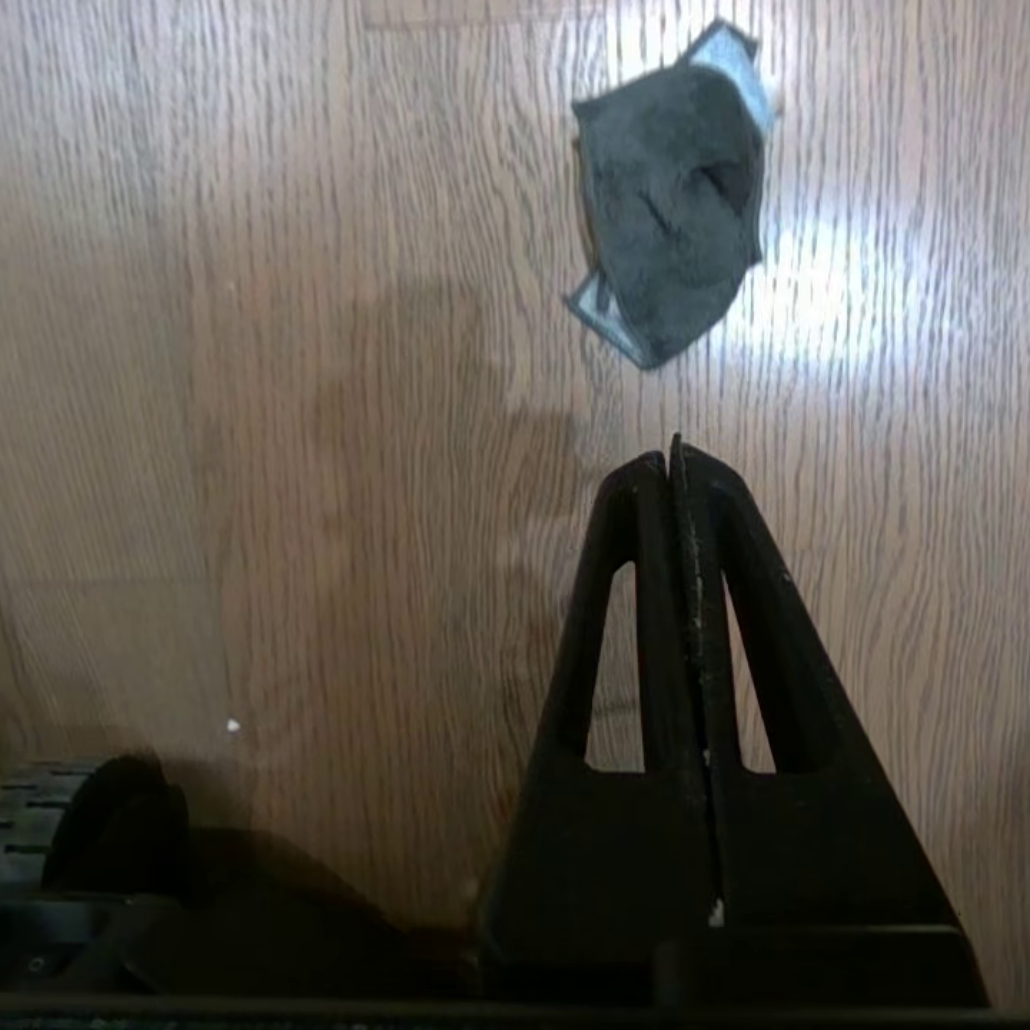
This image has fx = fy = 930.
true length of the cloth (inches): 5.9
object width the cloth (inches): 3.8
